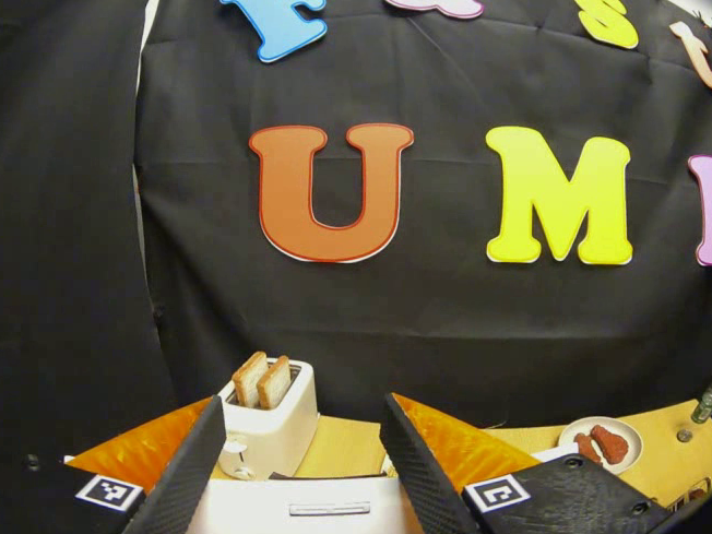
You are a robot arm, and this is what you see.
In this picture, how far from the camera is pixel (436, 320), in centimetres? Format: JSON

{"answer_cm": 63.4}

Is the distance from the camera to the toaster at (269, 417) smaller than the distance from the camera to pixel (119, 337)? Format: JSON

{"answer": true}

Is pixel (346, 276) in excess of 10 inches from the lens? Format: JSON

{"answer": true}

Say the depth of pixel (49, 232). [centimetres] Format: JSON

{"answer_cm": 43.6}

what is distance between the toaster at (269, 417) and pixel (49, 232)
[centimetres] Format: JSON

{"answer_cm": 52.1}

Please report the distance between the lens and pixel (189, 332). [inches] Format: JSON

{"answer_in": 27.6}

